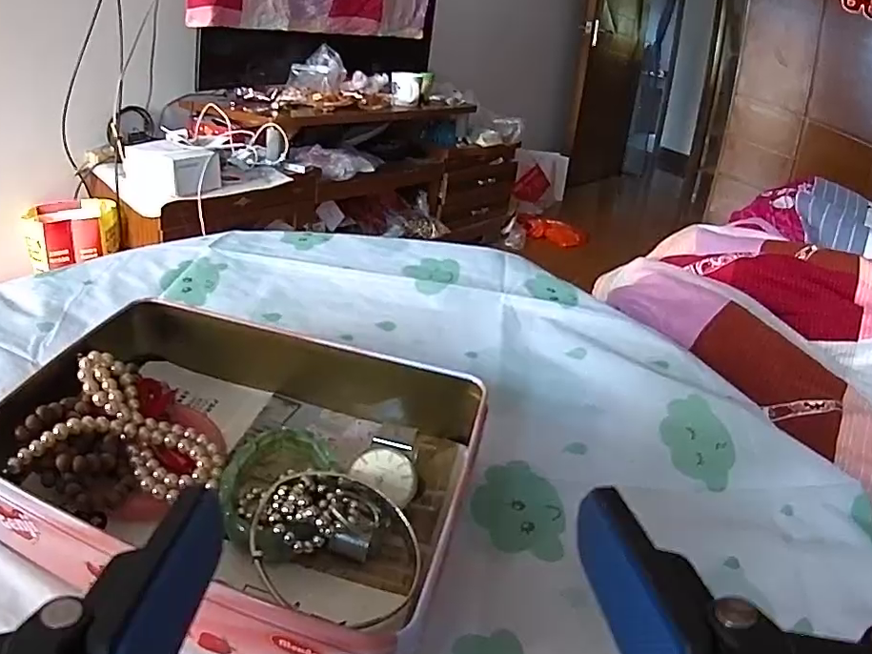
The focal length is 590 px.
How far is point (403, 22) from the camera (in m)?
1.75
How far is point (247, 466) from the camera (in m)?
0.25
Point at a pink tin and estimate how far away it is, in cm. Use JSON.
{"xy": [261, 632], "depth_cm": 15.9}
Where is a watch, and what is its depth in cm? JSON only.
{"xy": [387, 472], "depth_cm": 24.3}
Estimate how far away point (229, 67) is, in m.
1.44
